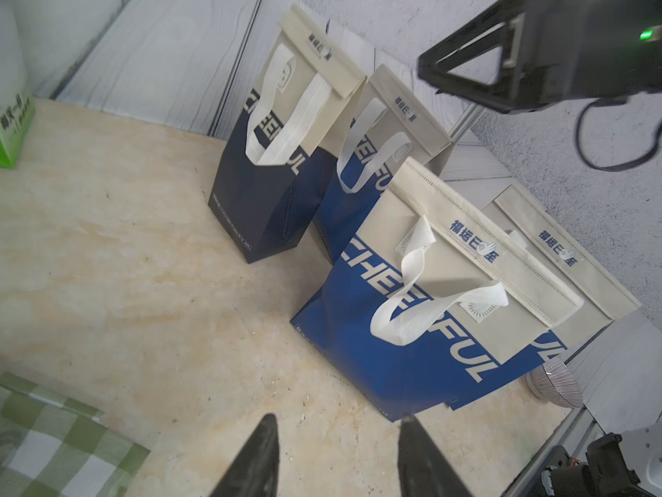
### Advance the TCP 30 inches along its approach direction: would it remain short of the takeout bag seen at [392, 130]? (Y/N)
N.

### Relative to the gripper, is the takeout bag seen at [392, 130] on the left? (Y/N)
N.

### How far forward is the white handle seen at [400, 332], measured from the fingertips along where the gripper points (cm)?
14.4

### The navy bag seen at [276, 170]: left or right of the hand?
left

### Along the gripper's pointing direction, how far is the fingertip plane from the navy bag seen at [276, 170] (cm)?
26.5

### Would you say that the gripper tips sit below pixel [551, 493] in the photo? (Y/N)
N.

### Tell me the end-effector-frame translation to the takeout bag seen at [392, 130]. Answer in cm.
right 8.9, then up 6.7, then forward 38.2

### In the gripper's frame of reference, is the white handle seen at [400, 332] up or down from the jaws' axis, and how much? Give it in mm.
down 84

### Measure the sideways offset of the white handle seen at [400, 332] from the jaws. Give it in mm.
right 65

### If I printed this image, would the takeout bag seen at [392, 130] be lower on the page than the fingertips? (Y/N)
N.

